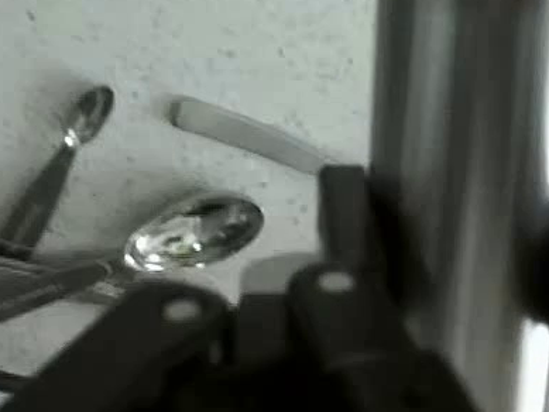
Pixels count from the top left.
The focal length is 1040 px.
Relative to the camera, the spot at (326, 306) sits at a depth of 0.122 m.
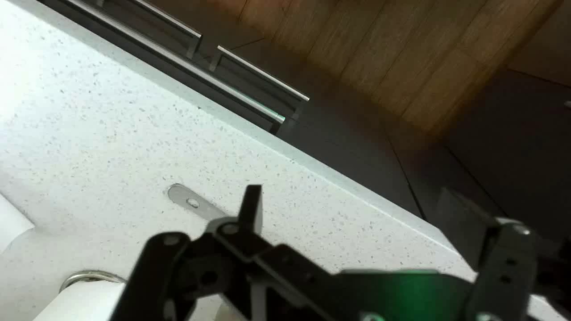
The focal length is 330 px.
Relative to the camera, the spot at (113, 300) sits at a depth of 0.415 m.
